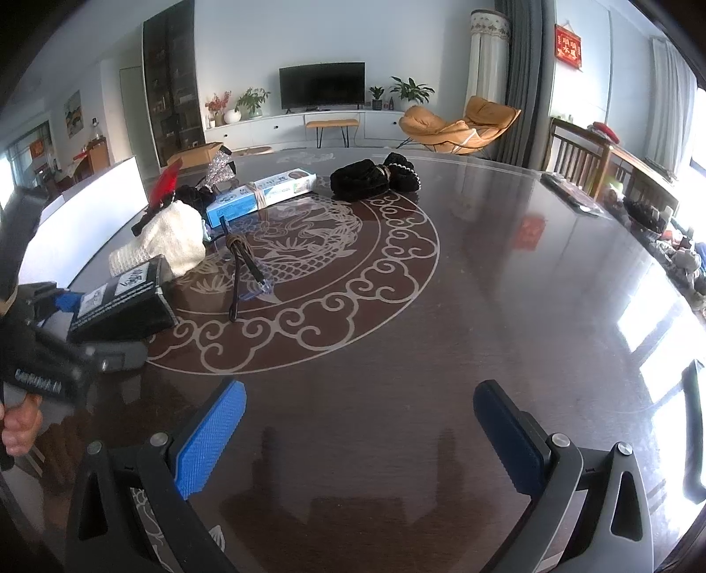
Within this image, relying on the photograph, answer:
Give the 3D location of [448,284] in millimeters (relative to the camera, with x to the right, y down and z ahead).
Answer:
(78, -16, 219)

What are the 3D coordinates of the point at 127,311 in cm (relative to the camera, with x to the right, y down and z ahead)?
(-17.1, 0.6, 15.0)

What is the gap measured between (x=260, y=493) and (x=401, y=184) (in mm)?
363

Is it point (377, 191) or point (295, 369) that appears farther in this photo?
point (377, 191)

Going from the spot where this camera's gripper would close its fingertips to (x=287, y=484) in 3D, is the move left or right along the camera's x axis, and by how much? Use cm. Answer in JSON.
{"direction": "left", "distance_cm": 3.6}

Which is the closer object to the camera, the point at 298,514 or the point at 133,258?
the point at 298,514

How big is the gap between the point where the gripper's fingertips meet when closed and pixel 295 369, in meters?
0.052

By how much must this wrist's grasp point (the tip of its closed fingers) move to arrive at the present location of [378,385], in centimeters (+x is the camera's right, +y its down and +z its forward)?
(1.2, 1.2, 2.7)

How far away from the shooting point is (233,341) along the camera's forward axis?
17.8 cm

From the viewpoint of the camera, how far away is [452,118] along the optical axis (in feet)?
7.846

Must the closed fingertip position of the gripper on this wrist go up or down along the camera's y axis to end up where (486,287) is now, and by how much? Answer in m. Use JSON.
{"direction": "up", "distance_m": 0.051}

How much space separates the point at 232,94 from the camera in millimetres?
2226

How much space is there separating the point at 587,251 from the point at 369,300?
332 millimetres

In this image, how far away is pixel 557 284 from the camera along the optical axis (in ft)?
0.730

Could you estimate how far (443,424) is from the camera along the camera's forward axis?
13.7 cm

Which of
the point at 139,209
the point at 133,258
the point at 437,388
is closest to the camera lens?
the point at 437,388

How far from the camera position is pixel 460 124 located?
148.6cm

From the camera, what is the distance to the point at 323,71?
2.086m

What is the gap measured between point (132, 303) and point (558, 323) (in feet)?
1.118

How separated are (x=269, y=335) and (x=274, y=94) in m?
3.276

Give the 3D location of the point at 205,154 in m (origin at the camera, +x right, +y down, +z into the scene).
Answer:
(-1.585, -1.565, 2.235)

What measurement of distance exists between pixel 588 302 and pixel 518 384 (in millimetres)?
152

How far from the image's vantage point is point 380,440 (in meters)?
0.132

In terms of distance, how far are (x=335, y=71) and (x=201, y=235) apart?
3.025 metres

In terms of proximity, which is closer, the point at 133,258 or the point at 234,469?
the point at 234,469

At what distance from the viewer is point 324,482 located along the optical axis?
0.377ft

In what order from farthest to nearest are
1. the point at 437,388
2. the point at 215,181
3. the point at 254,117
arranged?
the point at 254,117
the point at 215,181
the point at 437,388
